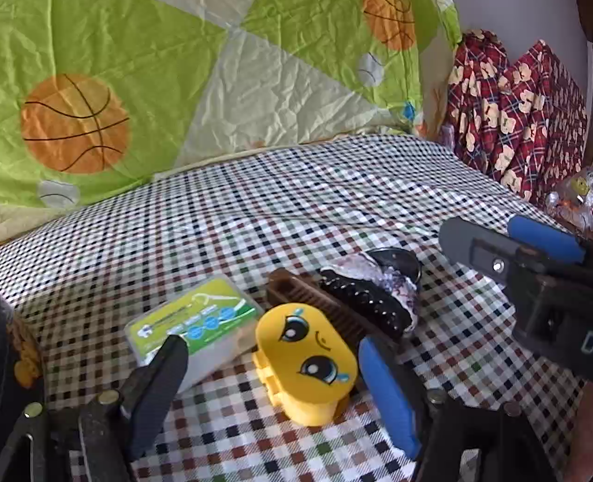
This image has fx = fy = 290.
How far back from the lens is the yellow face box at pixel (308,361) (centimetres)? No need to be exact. 12
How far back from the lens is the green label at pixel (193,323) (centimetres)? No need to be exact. 15
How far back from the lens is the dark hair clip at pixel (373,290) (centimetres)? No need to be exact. 17
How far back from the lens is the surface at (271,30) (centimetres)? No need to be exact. 33
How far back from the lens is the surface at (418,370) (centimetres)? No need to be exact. 15
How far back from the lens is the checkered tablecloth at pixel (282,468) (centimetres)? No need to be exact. 10
